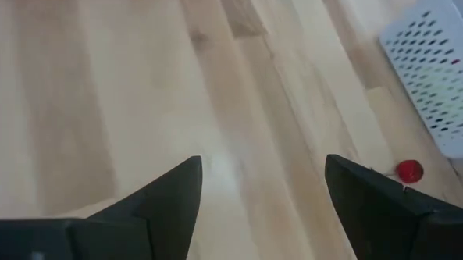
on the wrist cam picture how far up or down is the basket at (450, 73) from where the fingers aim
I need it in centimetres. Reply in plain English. Around 1.2 cm up, I think.
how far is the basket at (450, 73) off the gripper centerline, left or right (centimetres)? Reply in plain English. Around 20.3 cm to the right.
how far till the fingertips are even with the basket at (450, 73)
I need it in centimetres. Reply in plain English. 16.2 cm ahead.
